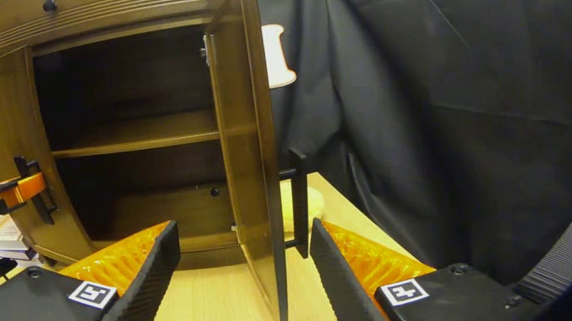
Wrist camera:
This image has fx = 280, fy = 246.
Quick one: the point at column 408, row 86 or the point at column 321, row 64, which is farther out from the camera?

The point at column 321, row 64 is more distant.

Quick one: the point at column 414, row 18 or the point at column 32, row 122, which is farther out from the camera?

The point at column 414, row 18 is more distant.

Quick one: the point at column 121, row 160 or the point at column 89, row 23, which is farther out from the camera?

The point at column 121, row 160 is more distant.

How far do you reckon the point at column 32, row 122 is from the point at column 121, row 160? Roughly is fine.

Estimated: 498 mm.

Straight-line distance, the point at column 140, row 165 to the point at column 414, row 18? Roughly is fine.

Roughly 1014 mm.

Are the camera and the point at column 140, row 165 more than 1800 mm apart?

no

